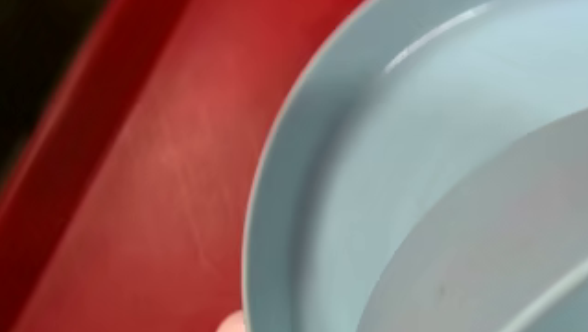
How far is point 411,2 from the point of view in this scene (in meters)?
0.162

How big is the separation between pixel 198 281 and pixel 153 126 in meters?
0.052

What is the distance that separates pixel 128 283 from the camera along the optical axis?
0.595 feet

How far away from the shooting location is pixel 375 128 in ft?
0.546

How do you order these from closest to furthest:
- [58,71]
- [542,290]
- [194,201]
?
1. [542,290]
2. [194,201]
3. [58,71]

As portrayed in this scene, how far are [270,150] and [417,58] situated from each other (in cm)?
4.9

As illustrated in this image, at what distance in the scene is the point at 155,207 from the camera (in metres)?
0.186

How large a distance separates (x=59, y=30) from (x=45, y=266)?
8.1 cm

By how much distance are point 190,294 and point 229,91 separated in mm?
63

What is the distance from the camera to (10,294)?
0.185 m

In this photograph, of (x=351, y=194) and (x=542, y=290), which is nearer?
(x=542, y=290)

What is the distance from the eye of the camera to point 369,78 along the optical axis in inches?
6.56

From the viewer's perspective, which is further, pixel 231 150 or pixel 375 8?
pixel 231 150

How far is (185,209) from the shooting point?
18.3 centimetres

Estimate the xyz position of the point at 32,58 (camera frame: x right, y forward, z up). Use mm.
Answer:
(-88, 213, 36)

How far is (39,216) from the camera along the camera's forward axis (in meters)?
0.186

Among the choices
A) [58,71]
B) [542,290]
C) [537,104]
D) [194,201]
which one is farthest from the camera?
[58,71]

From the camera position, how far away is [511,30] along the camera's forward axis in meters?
0.162

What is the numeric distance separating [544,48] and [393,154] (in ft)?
0.165

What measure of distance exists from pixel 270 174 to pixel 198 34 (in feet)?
0.208

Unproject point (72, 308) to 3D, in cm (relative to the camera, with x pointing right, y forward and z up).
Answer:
(-6.6, 18.3, -4.3)

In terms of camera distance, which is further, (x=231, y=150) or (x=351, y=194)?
(x=231, y=150)

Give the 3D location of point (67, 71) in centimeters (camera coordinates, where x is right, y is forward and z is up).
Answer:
(-7.5, 20.9, 3.2)
